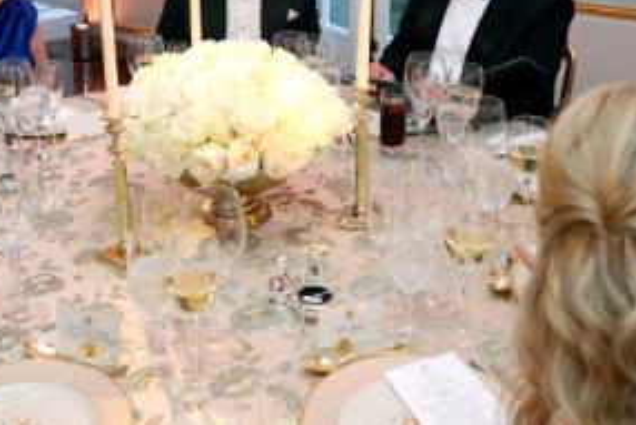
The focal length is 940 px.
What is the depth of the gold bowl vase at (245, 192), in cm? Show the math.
Opposite edges: (185, 172), (263, 224)
Physical size: about 19.1 cm
Apparent size = sqrt((263 - 185)^2 + (224 - 172)^2) = 94 px
Distance from the camera = focal length * physical size / apparent size = 940 * 19.1 / 94 = 191.0 cm
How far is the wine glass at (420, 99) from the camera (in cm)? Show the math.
Opposite edges: (416, 51), (421, 136)
Physical size: about 21.0 cm
Apparent size = sqrt((421 - 416)^2 + (136 - 51)^2) = 85 px
Distance from the camera = focal length * physical size / apparent size = 940 * 21.0 / 85 = 232.2 cm
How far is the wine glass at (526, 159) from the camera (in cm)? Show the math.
Opposite edges: (535, 116), (518, 202)
Physical size: about 18.7 cm
Apparent size = sqrt((535 - 518)^2 + (202 - 116)^2) = 88 px
Distance from the camera = focal length * physical size / apparent size = 940 * 18.7 / 88 = 199.8 cm
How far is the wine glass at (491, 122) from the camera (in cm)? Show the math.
Opposite edges: (494, 96), (494, 154)
Physical size: about 13.2 cm
Apparent size = 154 - 96 = 58 px
Distance from the camera = focal length * physical size / apparent size = 940 * 13.2 / 58 = 213.9 cm
